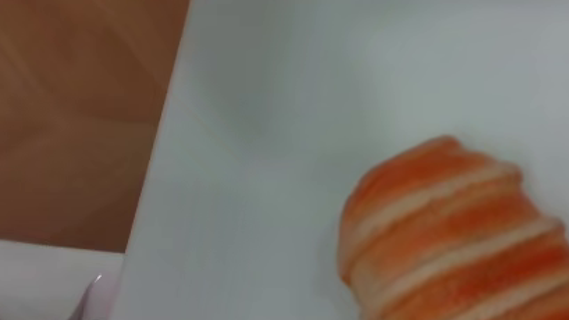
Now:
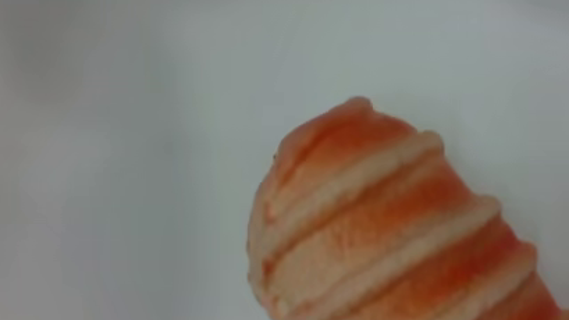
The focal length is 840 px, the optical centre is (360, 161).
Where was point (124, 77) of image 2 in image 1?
[322, 92]
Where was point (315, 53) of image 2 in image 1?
[488, 63]
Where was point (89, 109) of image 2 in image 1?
[295, 121]
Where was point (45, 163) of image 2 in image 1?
[262, 170]
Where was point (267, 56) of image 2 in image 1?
[445, 68]
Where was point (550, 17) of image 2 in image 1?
out of view
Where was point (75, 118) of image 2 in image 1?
[284, 130]
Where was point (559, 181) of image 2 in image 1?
out of view
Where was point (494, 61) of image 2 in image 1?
out of view
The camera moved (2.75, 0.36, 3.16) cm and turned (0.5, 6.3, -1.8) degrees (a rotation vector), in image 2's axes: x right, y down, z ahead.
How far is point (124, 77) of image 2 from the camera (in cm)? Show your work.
In image 1: (322, 92)
Lens distortion: small
Without the rotation = (322, 92) rotated by (-0.5, -6.3, 1.8) degrees = (231, 96)
Shift in x = 231 - 124 = 107 px
Pixels from centre = 231 - 360 = -129 px
Depth = (focal length * move right - pixels from centre * move ahead) / shift = (840 * 2.75 - (-129) * 3.16) / 107 = (2310 - (-407.64)) / 107 = 2717.64 / 107 = 25.4 cm
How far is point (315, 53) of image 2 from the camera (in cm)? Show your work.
In image 1: (488, 63)
Lens distortion: small
Without the rotation = (488, 63) rotated by (-0.5, -6.3, 1.8) degrees = (397, 74)
Shift in x = 397 - 315 = 82 px
Pixels from centre = 397 - 360 = 37 px
Depth = (focal length * move right - pixels from centre * move ahead) / shift = (840 * 2.75 - 37 * 3.16) / 82 = (2310 - 116.92) / 82 = 2193.08 / 82 = 26.7 cm
